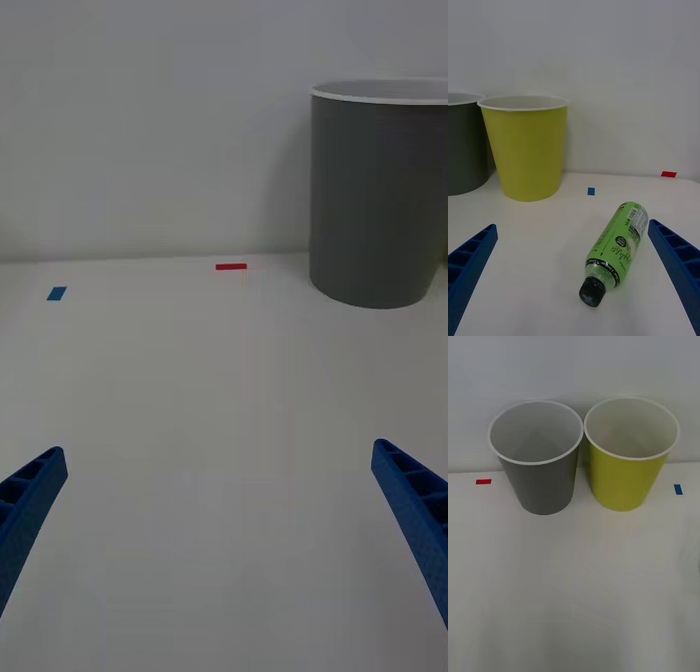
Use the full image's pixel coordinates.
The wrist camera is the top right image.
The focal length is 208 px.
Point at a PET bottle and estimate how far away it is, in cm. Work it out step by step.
Position in the image: (618, 247)
Opposite edges: (593, 245), (630, 262)
Size in pixels = √((630 - 593)² + (262 - 245)²) = 41 px
Real size ≈ 6.1 cm
Distance from the camera = focal length · real size / size in pixels = 208 · 6.1 / 41 = 30.9 cm
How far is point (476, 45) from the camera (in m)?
0.506
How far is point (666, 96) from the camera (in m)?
0.529
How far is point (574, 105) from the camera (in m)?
0.559
